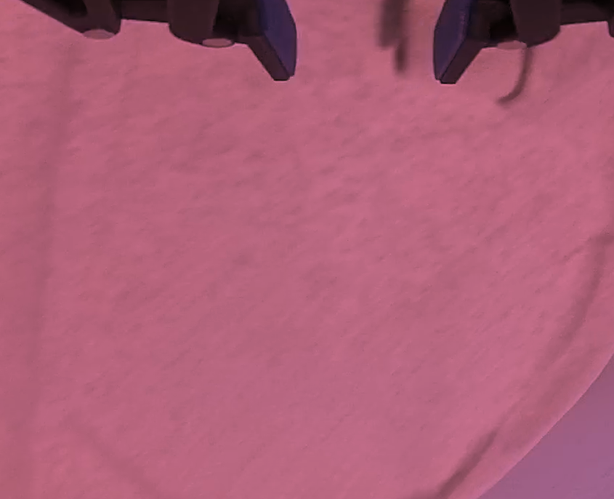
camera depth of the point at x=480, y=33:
9.4 cm
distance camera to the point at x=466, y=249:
27.6 cm
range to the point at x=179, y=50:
18.5 cm
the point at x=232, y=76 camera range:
19.6 cm
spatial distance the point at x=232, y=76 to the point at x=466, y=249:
15.2 cm
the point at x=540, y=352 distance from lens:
35.2 cm
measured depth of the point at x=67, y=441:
31.3 cm
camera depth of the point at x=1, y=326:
24.8 cm
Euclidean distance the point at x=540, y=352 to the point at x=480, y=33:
31.0 cm
